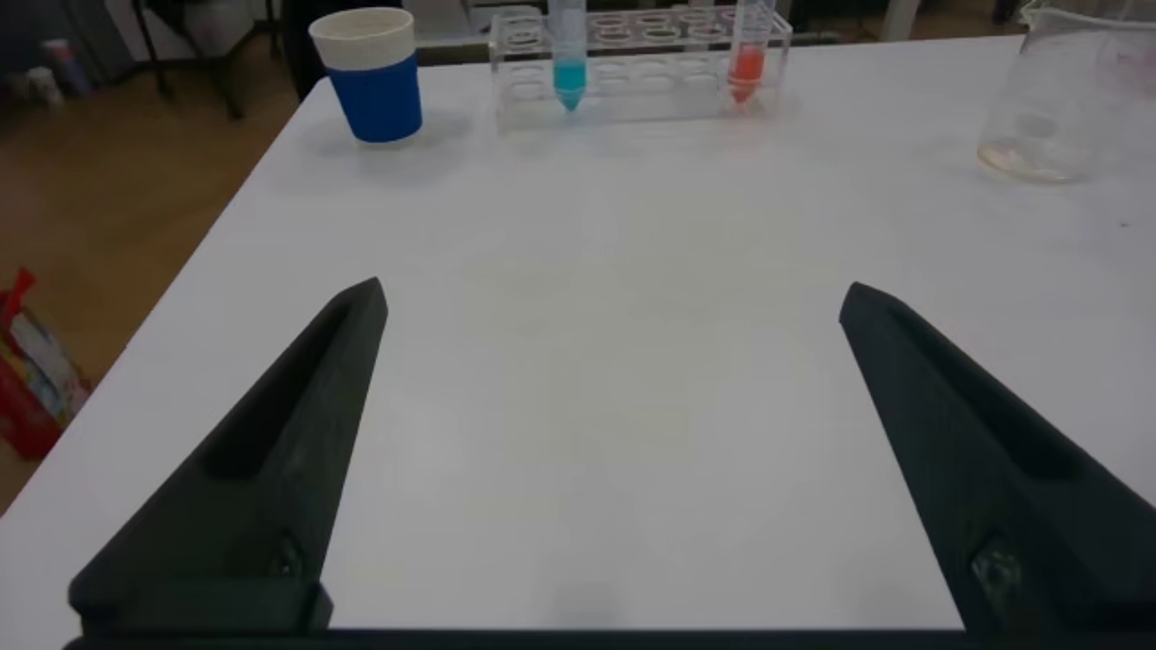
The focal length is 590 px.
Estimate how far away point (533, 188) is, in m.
0.431
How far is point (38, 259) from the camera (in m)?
1.654
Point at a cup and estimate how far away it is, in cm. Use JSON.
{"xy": [363, 80], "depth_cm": 43.7}
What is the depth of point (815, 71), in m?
0.571
